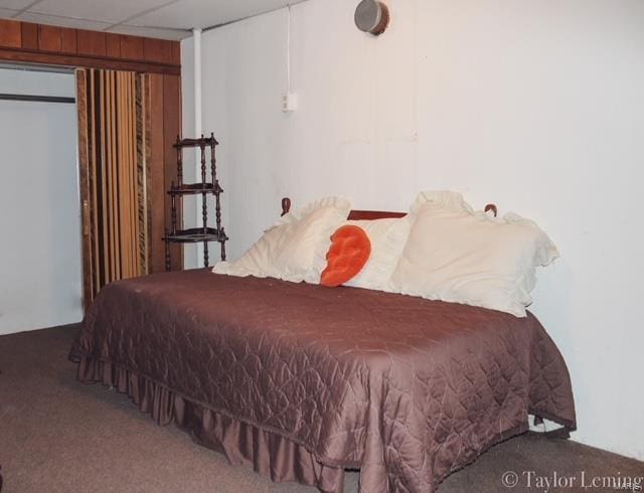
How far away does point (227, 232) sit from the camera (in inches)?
176

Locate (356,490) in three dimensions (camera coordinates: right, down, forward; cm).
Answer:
(12, 87, 229)

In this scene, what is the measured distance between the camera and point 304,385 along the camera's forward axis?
6.90ft

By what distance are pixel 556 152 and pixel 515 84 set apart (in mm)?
355

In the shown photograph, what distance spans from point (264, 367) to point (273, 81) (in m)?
2.24

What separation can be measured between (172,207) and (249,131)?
79 cm

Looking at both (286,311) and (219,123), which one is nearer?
(286,311)

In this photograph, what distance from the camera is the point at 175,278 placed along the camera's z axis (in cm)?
327

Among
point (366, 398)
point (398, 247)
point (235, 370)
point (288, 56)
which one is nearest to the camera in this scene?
point (366, 398)

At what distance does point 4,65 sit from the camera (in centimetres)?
428

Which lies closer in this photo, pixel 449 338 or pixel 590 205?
pixel 449 338

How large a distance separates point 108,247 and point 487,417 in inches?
124

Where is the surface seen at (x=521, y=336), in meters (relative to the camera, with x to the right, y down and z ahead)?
(0.75, 0.34, 2.41)

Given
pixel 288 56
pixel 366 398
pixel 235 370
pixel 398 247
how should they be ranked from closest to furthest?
pixel 366 398 < pixel 235 370 < pixel 398 247 < pixel 288 56

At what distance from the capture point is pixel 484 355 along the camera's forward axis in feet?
7.26

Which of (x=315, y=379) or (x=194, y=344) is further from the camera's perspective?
(x=194, y=344)

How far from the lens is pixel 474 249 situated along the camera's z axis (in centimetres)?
263

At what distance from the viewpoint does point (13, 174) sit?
452cm

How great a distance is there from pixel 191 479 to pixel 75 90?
2995 mm

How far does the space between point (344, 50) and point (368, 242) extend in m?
1.14

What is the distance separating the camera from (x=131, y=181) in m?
4.55

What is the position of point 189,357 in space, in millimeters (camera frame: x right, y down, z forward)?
(-544, 457, 2650)

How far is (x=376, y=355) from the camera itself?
1953 mm
